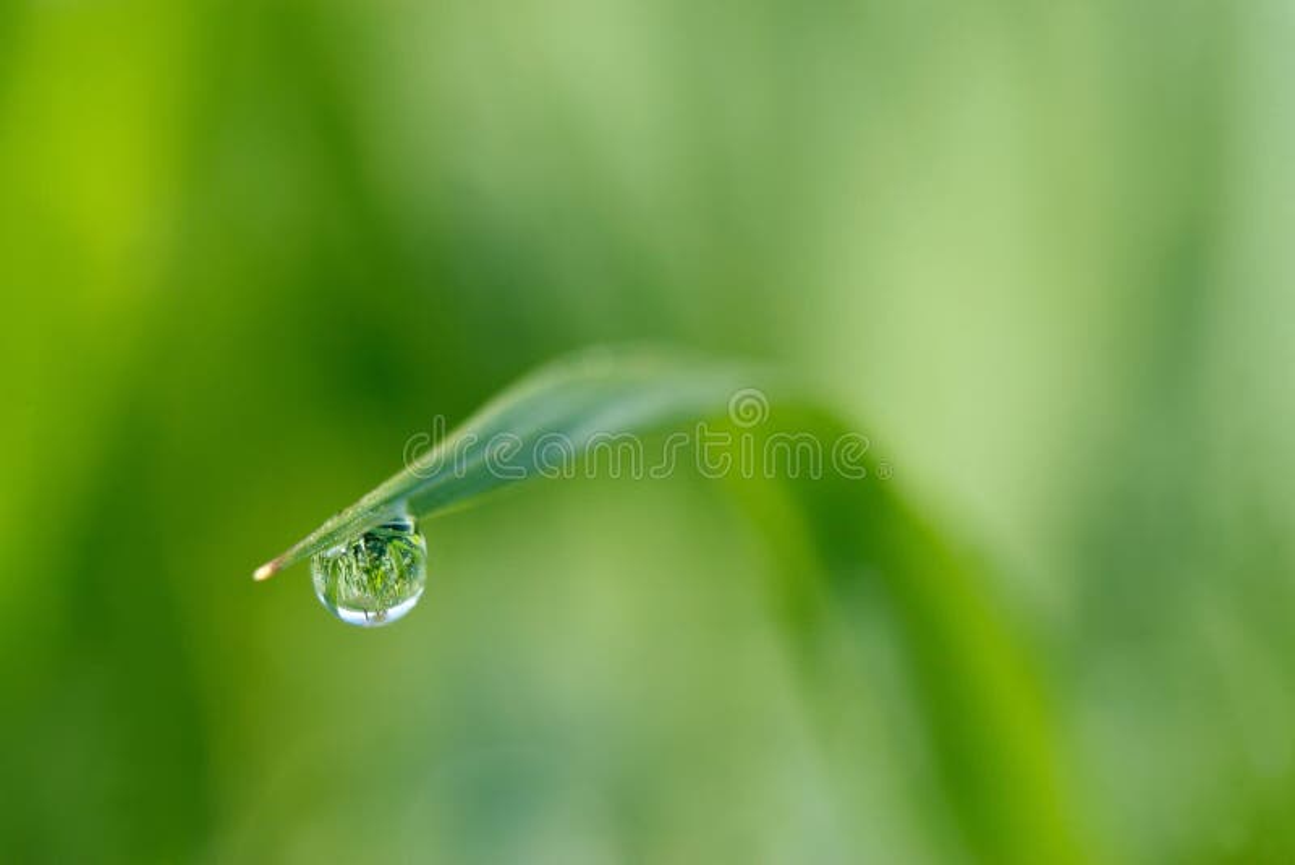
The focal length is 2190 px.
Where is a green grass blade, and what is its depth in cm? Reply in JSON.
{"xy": [531, 418], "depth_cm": 5.4}
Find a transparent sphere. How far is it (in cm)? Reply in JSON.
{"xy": [373, 574], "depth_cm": 5.4}
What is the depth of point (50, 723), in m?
0.072
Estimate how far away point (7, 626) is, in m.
0.070
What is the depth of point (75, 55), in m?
0.072
